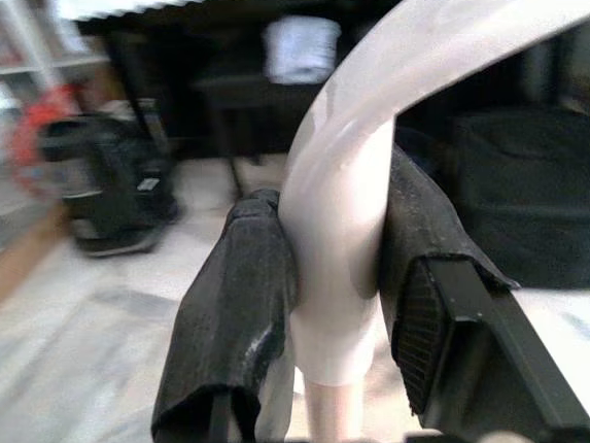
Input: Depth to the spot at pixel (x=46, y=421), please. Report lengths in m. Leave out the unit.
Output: 0.889
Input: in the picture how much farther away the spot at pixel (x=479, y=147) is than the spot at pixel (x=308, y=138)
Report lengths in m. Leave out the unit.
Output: 0.952
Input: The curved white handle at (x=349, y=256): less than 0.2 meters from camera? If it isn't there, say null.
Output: Yes
